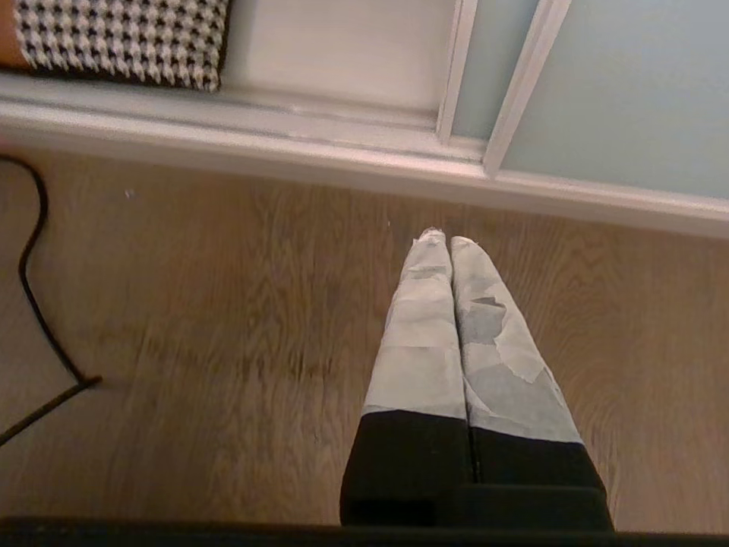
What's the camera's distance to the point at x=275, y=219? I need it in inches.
28.0 in
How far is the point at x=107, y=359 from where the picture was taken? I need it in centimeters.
66.5 cm
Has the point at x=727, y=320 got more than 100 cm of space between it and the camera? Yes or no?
no
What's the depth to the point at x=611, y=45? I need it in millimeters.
411 mm
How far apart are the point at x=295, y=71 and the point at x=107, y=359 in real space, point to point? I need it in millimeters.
461 mm
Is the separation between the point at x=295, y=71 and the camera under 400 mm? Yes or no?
no
